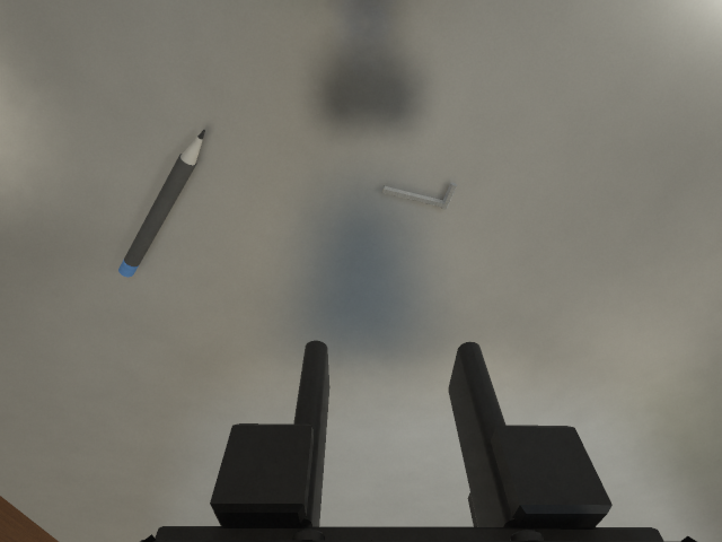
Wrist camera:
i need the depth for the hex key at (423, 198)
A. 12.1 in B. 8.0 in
B.
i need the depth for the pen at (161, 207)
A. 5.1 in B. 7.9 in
B.
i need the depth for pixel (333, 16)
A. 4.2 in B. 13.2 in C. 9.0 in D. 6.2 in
D.
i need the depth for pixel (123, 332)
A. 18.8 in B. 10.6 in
B.
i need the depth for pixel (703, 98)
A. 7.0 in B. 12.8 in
A.
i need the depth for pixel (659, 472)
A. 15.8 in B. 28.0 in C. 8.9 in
A.
